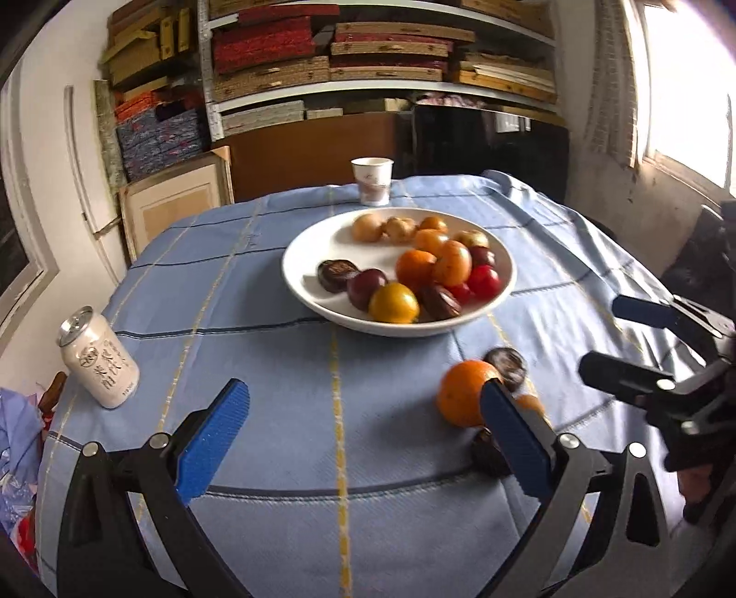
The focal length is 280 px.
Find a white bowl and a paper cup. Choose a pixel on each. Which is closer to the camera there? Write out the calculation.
White bowl: at (304, 258), depth ≈ 32.9 cm
Paper cup: at (373, 180), depth ≈ 47.9 cm
Compare the depths: 32.9 < 47.9
Answer: white bowl
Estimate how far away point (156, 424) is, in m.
0.182
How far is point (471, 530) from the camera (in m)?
0.121
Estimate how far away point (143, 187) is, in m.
1.005
